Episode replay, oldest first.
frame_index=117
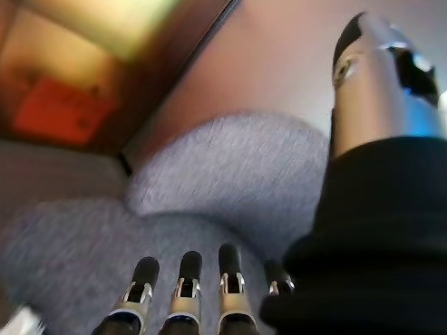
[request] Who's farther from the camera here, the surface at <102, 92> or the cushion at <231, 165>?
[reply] The surface at <102, 92>.
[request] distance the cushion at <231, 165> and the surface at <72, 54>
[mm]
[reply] 676 millimetres.
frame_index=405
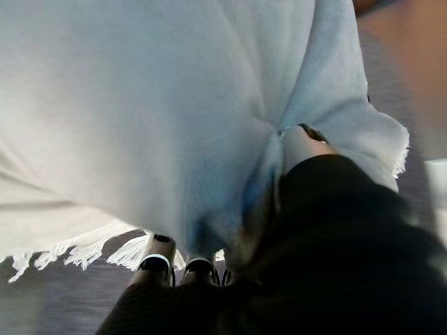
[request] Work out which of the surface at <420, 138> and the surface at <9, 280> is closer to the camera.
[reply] The surface at <9, 280>.
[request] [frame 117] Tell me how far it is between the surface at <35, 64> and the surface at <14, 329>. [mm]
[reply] 833 millimetres.
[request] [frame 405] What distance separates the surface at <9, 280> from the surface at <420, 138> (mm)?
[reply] 942 millimetres.
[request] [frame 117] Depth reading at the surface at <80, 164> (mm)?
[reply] 1153 millimetres.
